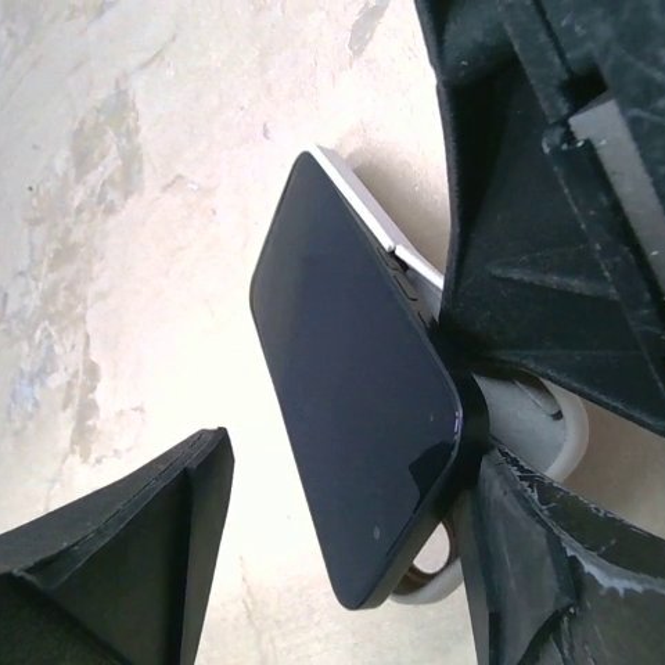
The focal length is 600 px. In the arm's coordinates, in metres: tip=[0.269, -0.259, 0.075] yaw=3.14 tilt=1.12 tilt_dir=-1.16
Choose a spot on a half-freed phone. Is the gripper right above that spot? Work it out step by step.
Half-freed phone: pixel (351, 376)
Where the gripper would land: (357, 438)
Gap right in the image ≈ -0.005 m
Gap up in the image ≈ 0.016 m
Image right, in the arm's axes = (cos(yaw), sin(yaw)) = (cos(3.14), sin(3.14)) = (-1.000, 0.002)
Image up, in the arm's axes = (-sin(yaw), cos(yaw)) = (-0.002, -1.000)
Move = gap right * image right + gap up * image up = -0.005 * (-1.000, 0.002) + 0.016 * (-0.002, -1.000) = (0.005, -0.016) m
Goal = tip + move = (0.269, -0.259) + (0.005, -0.016) = (0.274, -0.275) m
Length of the move = sqrt(0.005^2 + (-0.016)^2) = 0.017 m
Lined up (within 0.02 m)? 0.017 < 0.02, so yes
